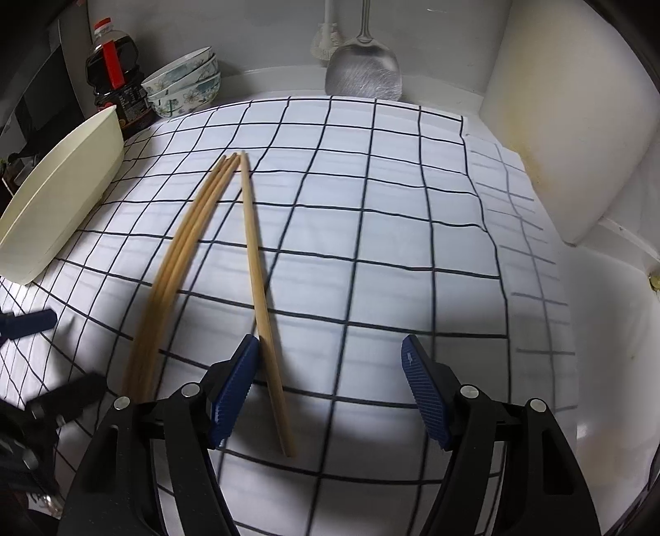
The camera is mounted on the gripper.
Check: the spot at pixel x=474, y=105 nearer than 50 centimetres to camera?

Yes.

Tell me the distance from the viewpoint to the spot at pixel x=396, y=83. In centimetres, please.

22.7

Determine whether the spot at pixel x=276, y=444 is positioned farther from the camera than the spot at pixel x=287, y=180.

No.

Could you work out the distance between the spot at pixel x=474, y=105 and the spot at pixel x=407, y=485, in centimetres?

46.4

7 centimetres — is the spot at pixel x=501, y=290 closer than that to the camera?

No.

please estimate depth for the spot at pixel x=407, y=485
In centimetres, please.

8.5

